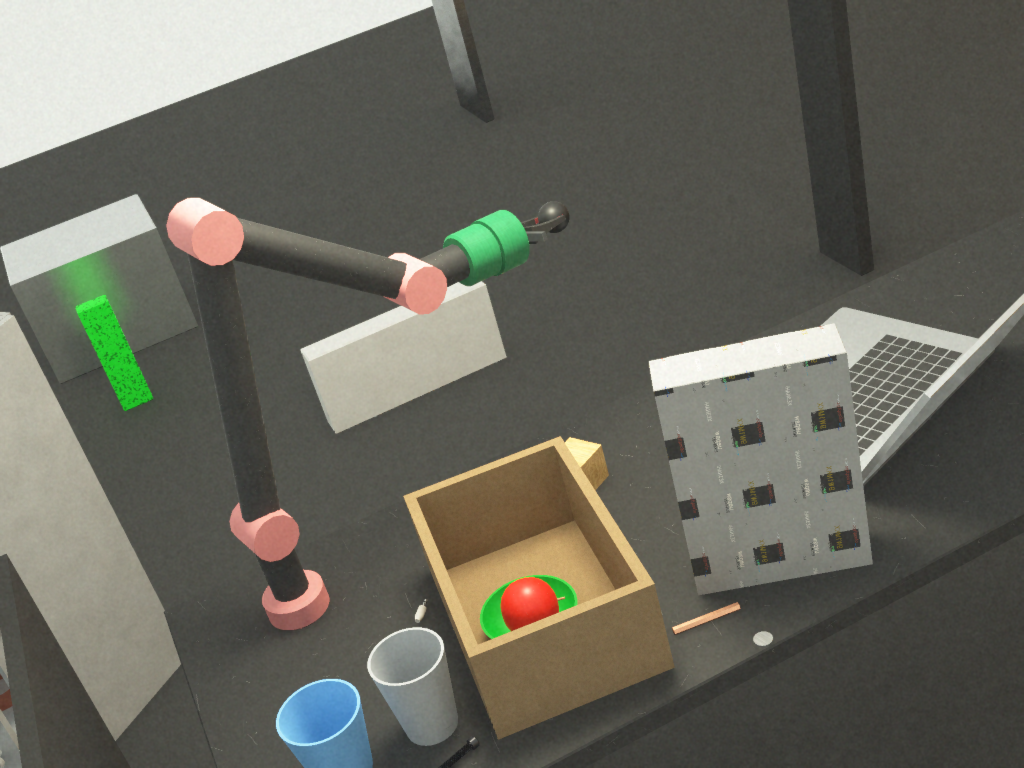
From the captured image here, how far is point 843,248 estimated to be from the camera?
10.400 feet

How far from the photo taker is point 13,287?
3.507 meters

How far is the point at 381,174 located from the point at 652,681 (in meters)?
3.186

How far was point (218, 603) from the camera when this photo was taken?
1.683m

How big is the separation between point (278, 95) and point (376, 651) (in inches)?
166.77

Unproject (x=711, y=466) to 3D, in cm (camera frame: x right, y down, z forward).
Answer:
(20.8, 8.6, 139.2)

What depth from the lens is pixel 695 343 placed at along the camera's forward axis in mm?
3082

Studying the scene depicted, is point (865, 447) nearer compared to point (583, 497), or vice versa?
point (583, 497)

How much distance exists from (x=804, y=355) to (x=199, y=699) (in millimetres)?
791

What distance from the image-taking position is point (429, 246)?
384.0 cm

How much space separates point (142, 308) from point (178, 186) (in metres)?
1.171

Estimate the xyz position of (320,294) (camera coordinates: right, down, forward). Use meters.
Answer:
(-0.538, -0.251, 3.751)

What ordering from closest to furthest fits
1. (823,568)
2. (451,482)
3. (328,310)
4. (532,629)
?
(532,629)
(823,568)
(451,482)
(328,310)

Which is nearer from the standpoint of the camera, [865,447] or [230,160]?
[865,447]

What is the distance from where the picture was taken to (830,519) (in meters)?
1.431

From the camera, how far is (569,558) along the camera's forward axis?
159.0 centimetres

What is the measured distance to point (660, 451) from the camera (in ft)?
5.665
